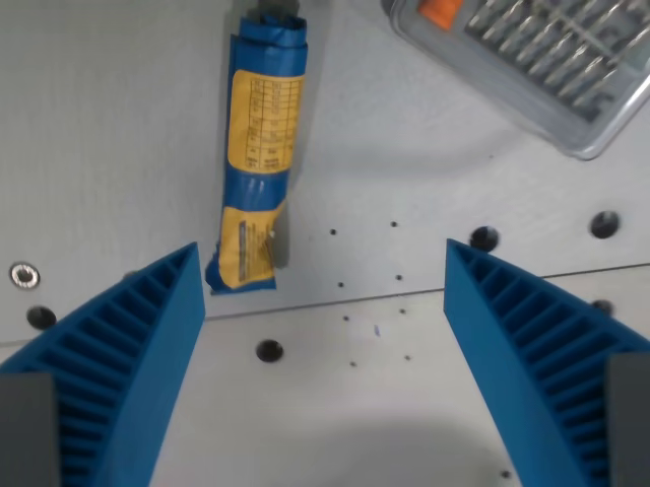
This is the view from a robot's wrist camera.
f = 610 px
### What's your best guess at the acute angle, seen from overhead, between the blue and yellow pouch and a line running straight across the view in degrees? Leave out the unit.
81

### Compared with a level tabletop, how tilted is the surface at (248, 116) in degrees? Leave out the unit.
27

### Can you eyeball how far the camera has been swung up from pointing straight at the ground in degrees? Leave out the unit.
27

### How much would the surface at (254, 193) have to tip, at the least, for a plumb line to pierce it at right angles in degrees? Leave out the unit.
3

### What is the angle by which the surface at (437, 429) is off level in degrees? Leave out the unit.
0

